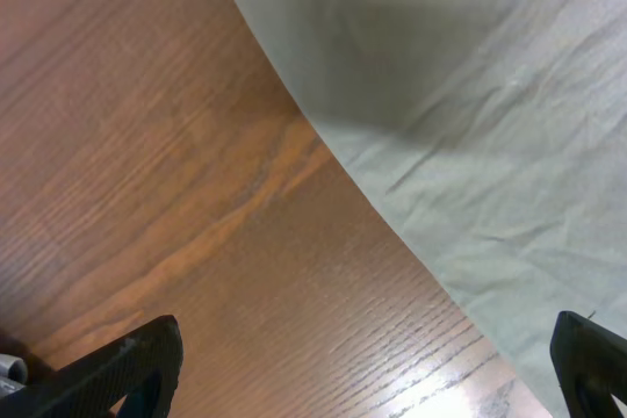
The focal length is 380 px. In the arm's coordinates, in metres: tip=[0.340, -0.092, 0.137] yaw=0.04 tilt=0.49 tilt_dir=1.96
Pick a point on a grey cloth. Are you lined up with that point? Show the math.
Grey cloth: at (525, 121)
Where the gripper would land: (406, 268)
Error right in the picture ≈ 0.068 m
Error up in the picture ≈ 0.086 m
Picture right, in the arm's axes = (cos(yaw), sin(yaw)) = (cos(0.04), sin(0.04)) = (0.999, 0.040)
Picture up, in the arm's axes = (-sin(yaw), cos(yaw)) = (-0.040, 0.999)
Move = error right · picture right + error up · picture up = 0.068 · (0.999, 0.040) + 0.086 · (-0.040, 0.999) = (0.064, 0.089) m
Target = tip + move = (0.340, -0.092) + (0.064, 0.089) = (0.404, -0.003) m
Length of the move = √(0.064² + 0.089²) = 0.110 m
Lined up (within 0.02 m)? 0.110 ≥ 0.02, so no
